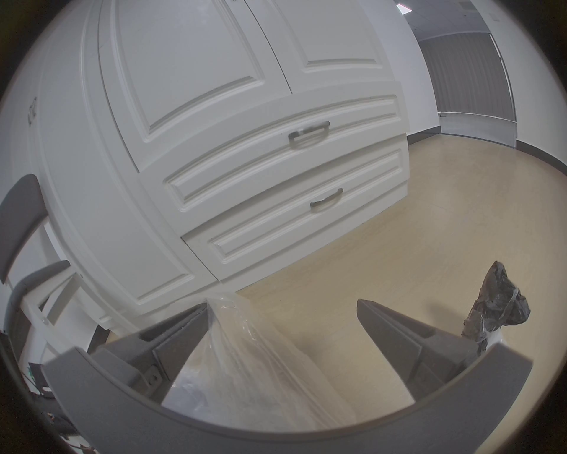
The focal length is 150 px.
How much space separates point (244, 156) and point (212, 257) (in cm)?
27.8

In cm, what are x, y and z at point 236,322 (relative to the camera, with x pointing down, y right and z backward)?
(26.9, -13.4, -38.5)

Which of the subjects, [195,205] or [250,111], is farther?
[195,205]

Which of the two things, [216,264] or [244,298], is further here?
[244,298]

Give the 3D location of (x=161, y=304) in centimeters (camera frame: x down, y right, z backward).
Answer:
(27.2, -43.5, -41.8)

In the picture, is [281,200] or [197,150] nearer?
[197,150]

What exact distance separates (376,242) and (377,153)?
0.915 feet

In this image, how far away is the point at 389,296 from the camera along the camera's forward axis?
289 millimetres

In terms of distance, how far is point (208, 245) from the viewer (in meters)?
0.384

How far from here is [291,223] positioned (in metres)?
0.431

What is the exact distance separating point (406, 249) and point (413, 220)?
0.472 ft

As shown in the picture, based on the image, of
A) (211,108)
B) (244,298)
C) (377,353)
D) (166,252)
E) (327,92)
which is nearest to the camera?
(377,353)

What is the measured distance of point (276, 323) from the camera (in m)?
0.348

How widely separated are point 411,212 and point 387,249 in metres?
0.218

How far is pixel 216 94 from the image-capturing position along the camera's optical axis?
24.5 cm

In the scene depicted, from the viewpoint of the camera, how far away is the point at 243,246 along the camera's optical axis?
1.377ft

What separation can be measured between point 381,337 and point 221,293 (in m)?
0.520

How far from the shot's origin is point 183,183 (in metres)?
0.294

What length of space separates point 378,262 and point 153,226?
1.971 ft

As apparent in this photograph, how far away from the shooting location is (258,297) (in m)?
0.440

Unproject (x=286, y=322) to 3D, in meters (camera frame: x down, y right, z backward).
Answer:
(0.234, 0.008, -0.342)

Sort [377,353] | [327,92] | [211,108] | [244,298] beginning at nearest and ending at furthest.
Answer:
[377,353], [211,108], [327,92], [244,298]

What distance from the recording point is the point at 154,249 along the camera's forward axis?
34.0cm
